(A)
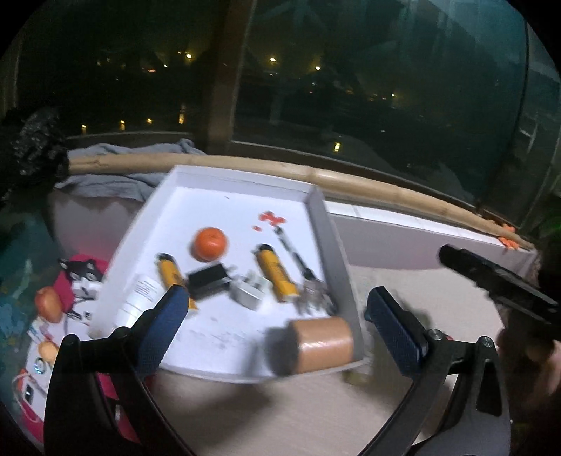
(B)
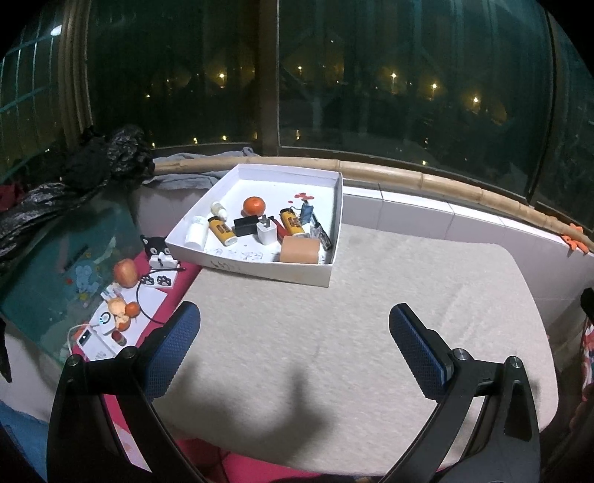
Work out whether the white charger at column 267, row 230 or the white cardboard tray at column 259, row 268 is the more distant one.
the white charger
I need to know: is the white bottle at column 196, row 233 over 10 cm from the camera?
yep
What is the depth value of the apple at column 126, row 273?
approximately 54.3 cm
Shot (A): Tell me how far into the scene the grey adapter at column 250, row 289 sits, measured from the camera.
approximately 20.1 cm
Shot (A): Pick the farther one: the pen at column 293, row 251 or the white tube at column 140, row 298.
the pen
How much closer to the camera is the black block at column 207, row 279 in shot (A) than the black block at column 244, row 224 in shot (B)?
15.9 cm
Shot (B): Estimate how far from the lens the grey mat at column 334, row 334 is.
approximately 24.3 cm
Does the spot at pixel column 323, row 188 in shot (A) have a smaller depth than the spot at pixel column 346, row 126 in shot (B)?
yep
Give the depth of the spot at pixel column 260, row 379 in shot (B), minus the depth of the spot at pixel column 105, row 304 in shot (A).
5.6 cm
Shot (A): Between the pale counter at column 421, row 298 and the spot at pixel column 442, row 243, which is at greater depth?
the spot at pixel column 442, row 243
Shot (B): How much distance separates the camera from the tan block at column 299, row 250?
approximately 27.7 cm
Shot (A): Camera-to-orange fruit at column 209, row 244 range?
approximately 23.3 cm
